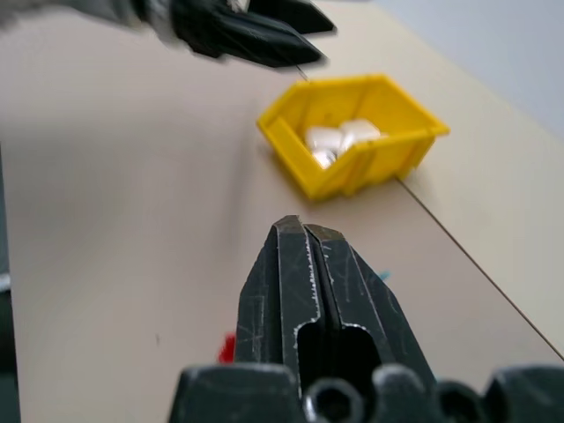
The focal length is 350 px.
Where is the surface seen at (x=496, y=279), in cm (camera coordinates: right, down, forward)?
(21.9, 6.9, 34.4)

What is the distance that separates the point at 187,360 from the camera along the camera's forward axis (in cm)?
23.9

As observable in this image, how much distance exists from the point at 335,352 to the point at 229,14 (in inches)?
9.57

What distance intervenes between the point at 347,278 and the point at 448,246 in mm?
341

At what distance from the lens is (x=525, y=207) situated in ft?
1.43

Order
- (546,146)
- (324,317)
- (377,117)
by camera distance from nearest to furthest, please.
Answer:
(324,317)
(377,117)
(546,146)

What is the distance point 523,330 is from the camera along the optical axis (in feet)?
1.02

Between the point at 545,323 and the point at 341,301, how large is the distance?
359 millimetres

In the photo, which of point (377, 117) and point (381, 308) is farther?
point (377, 117)

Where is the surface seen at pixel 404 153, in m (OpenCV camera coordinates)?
(0.130, -0.059, 0.357)

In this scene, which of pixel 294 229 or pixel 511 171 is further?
pixel 511 171

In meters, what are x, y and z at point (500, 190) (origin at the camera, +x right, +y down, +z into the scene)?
(0.292, -0.026, 0.450)

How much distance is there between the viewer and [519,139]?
1.831ft

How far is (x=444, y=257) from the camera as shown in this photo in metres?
0.35

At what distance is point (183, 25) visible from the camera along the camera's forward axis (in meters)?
0.25

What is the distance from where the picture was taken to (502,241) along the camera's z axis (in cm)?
38.3

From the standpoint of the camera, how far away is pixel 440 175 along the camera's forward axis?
44.4 centimetres

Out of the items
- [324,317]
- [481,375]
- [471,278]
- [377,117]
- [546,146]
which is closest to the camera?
[324,317]

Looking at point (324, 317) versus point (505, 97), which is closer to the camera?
point (324, 317)

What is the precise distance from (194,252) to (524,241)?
0.37 m

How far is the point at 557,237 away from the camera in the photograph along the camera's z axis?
0.41 metres

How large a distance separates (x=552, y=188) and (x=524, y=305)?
0.24m

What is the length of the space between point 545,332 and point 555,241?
145mm
